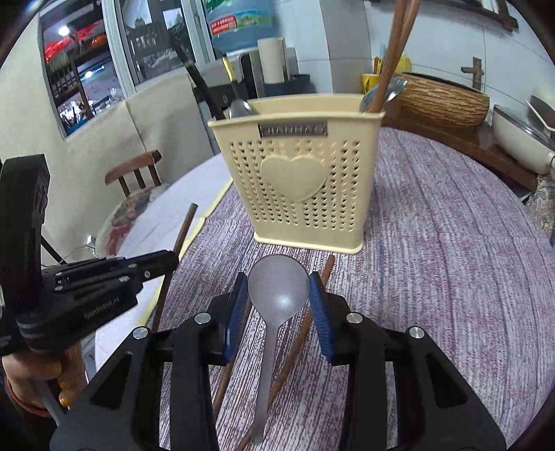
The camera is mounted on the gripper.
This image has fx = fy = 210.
Question: What's the as-the-crow-flies distance from the surface at (x=416, y=155) to the surface at (x=222, y=244)? Use a full sentence.
Answer: The actual distance between the surface at (x=416, y=155) and the surface at (x=222, y=244) is close to 40.2 centimeters.

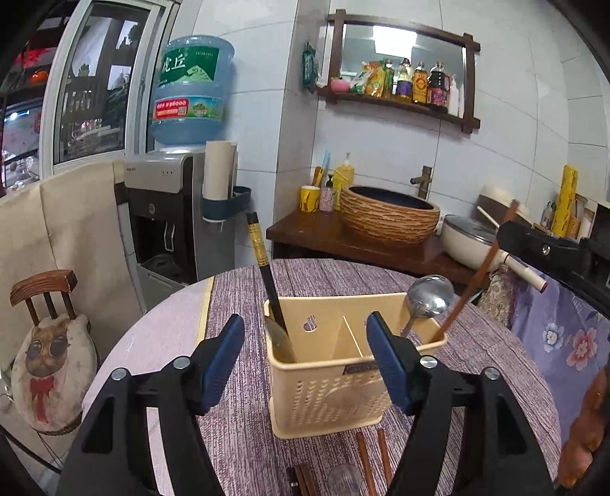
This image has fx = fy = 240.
Question: What's the as-the-crow-flies distance from the surface at (x=267, y=275) to the surface at (x=271, y=424)? Use a full sentence.
Answer: The actual distance between the surface at (x=267, y=275) and the surface at (x=271, y=424) is close to 17.7 centimeters.

